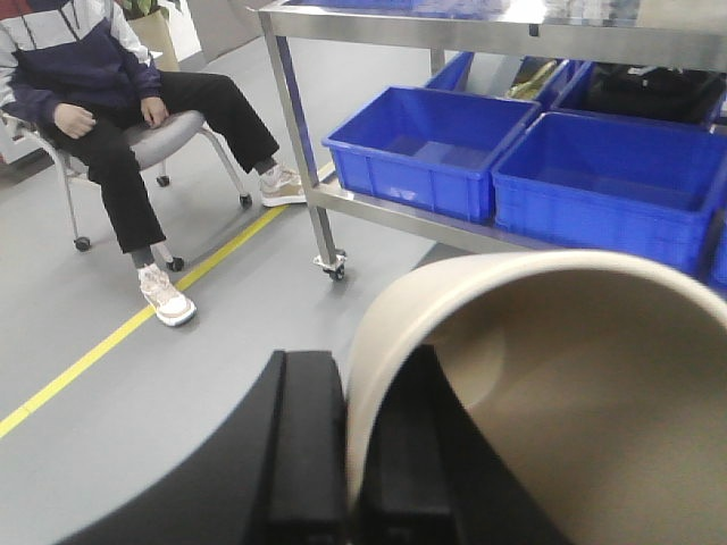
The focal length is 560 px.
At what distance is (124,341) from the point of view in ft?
6.04

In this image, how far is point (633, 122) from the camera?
130.4 centimetres

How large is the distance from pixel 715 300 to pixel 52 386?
1943 millimetres

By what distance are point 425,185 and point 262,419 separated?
1306mm

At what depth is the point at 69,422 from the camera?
63.09 inches

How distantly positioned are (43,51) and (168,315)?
3.001ft

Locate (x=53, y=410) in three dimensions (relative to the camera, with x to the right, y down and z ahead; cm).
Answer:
(-86.0, 47.2, 165.1)

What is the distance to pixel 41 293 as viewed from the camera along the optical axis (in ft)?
7.05

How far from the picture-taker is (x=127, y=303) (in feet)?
6.55

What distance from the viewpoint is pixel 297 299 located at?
1.84 m

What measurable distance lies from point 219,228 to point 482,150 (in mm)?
1145

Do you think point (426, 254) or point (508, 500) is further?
point (426, 254)

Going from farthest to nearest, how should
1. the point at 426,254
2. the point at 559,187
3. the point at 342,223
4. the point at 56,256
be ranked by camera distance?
the point at 56,256 → the point at 342,223 → the point at 426,254 → the point at 559,187

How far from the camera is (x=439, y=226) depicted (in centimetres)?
136.3

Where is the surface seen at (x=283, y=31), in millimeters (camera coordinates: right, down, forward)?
(-151, -498, 1292)

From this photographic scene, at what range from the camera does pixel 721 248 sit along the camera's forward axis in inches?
41.07

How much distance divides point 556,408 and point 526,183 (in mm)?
1095

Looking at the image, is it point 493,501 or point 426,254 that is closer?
point 493,501

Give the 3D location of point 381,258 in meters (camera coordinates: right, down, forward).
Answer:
(0.108, 0.034, 1.930)

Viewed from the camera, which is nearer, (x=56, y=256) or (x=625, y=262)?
(x=625, y=262)

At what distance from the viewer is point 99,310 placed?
199.4cm

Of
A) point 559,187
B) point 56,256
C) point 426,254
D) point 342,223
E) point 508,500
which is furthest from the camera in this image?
point 56,256

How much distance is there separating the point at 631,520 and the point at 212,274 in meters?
2.00
